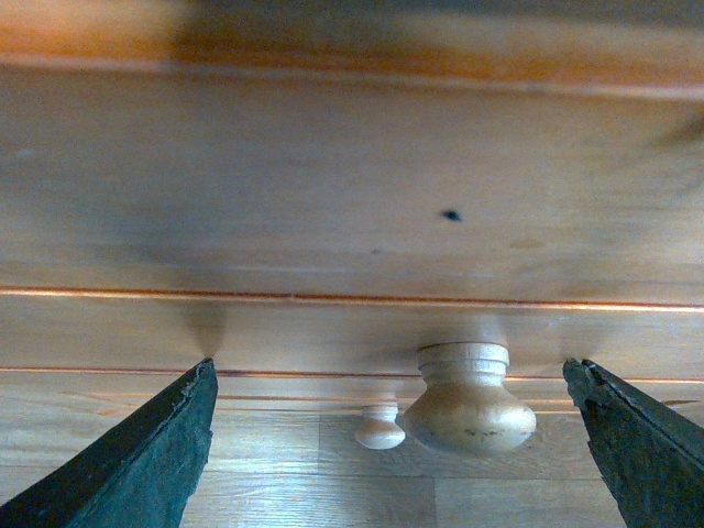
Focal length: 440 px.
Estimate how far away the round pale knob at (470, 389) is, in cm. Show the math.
True size ≈ 2.1 cm
Opposite edges: (470, 343), (470, 453)
Size in the image = 453 - 343 = 110 px
Depth = focal length × true size / size in the image = 440 × 2.1 / 110 = 8.4 cm
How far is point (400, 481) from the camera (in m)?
0.393
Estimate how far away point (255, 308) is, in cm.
7.4
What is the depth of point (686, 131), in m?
0.038
